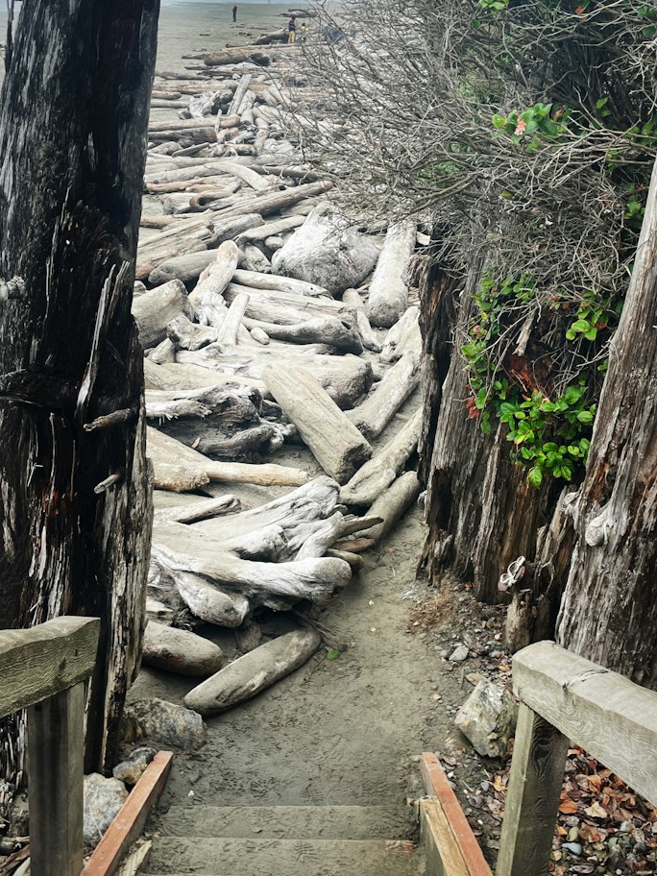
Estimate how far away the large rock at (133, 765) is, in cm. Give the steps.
Endpoints: (149, 747), (123, 783)
True span ≈ 21.6 cm
Apparent span = sqrt((149 - 123)^2 + (783 - 747)^2) = 44 px
Focal length ≈ 880 px
Depth = focal length * true span / apparent span = 880 * 21.6 / 44 = 432.0 cm
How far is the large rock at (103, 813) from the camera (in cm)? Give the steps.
Endpoints: (93, 773), (93, 849)
True span ≈ 32.3 cm
Apparent span = 849 - 773 = 76 px
Depth = focal length * true span / apparent span = 880 * 32.3 / 76 = 374.0 cm
